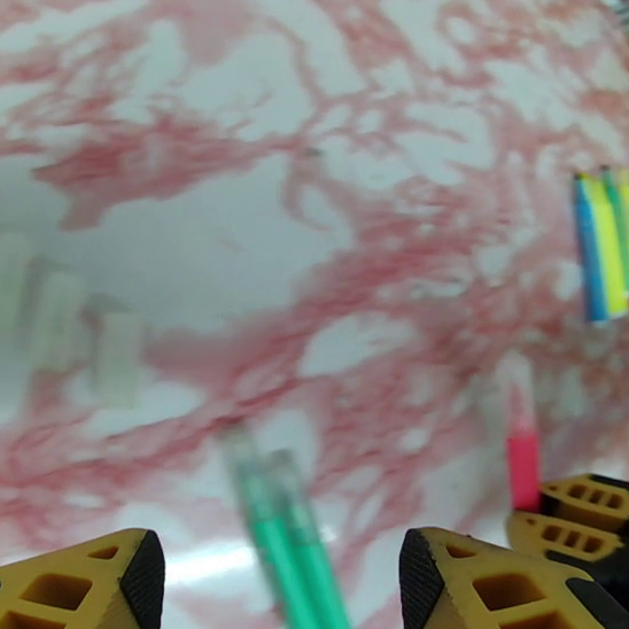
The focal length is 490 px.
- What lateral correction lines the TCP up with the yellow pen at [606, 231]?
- right 26.6 centimeters
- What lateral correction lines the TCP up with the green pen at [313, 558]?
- right 1.2 centimeters
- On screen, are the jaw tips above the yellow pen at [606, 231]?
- no
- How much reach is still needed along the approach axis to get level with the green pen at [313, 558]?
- 6.7 centimeters
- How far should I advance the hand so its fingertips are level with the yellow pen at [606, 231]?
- 26.3 centimeters
